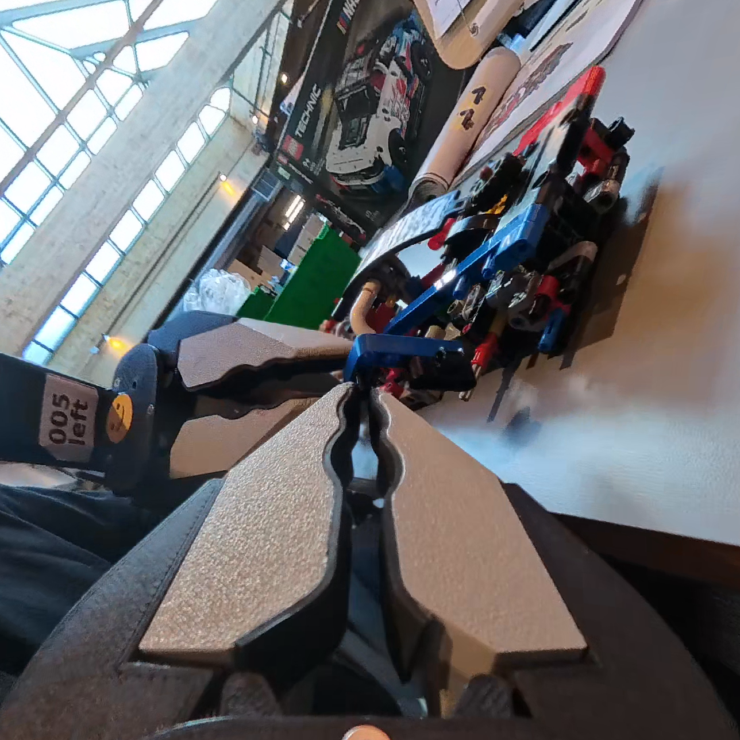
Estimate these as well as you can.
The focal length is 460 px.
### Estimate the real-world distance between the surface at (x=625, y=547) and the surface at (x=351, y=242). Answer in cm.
111.6

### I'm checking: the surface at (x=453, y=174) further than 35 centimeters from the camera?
yes

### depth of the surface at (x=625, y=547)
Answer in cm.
11.5

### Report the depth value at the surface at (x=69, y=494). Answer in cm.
35.3

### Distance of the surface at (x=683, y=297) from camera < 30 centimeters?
yes

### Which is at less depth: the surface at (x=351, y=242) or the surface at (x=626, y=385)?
surface at (x=626, y=385)

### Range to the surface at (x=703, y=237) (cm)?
15.1

